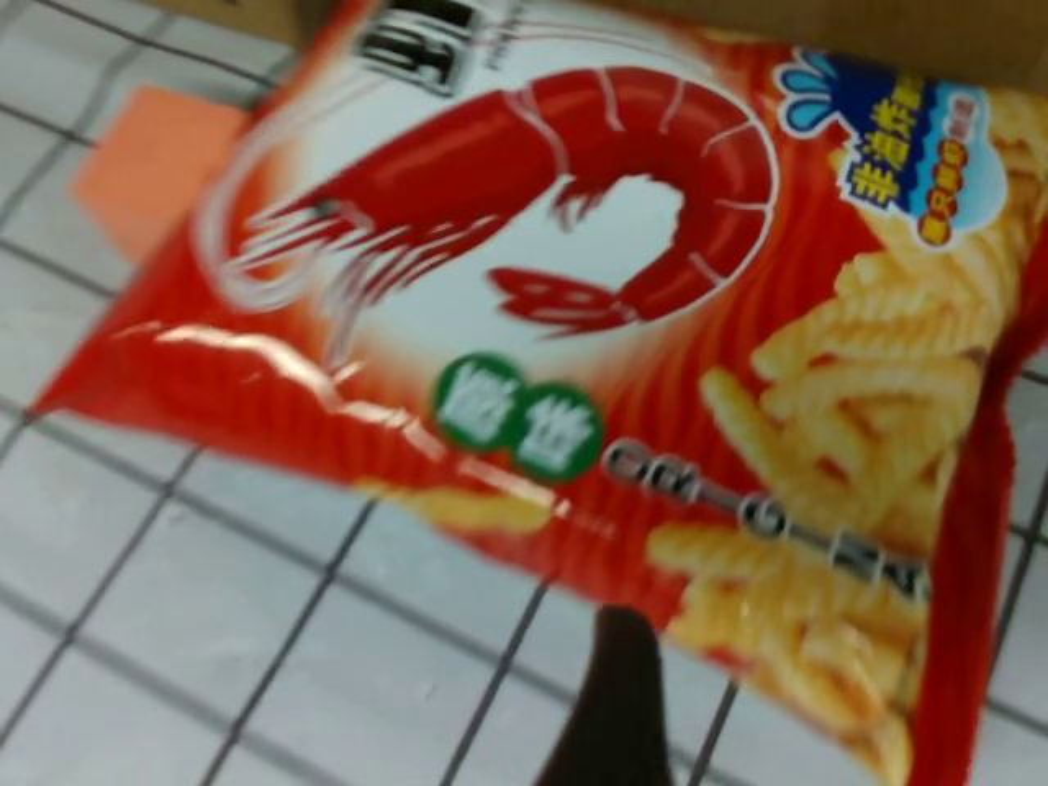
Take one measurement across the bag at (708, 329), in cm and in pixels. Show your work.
True size ≈ 17.5 cm
Edges: (251, 128), (1011, 462)
Apparent size = √((1011 − 251)² + (462 − 128)²) = 830 px
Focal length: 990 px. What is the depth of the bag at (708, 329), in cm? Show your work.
Depth = focal length × true size / apparent size = 990 × 17.5 / 830 = 20.9 cm
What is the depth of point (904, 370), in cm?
19.5
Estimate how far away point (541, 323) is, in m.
0.199
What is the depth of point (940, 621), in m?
0.196
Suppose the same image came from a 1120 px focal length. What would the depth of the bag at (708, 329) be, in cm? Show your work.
Depth = focal length × true size / apparent size = 1120 × 17.5 / 830 = 23.6 cm
